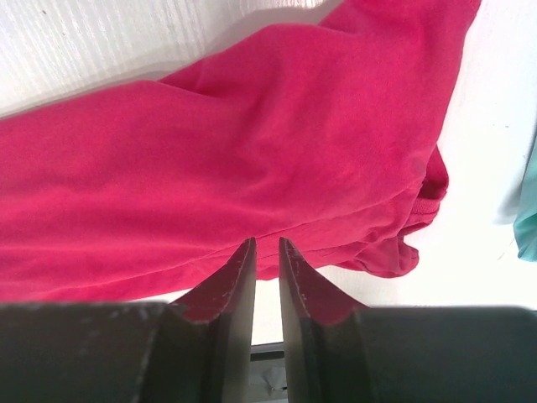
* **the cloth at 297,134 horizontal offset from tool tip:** right: 0.7 inches
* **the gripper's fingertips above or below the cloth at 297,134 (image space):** below
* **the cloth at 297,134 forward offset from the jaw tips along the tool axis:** 2.2 inches
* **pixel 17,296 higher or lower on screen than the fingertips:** lower
